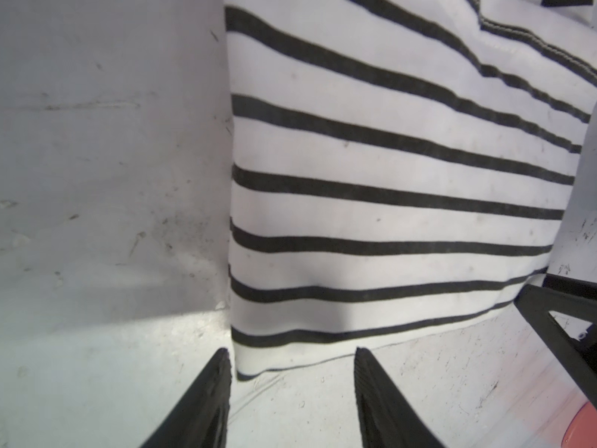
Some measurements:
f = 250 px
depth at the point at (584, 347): 15.1 cm.
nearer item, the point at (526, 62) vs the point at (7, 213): The point at (7, 213).
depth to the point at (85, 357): 9.5 cm.
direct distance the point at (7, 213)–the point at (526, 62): 19.8 cm.
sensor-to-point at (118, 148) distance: 8.2 cm.
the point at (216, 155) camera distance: 9.4 cm.
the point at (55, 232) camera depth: 8.1 cm.
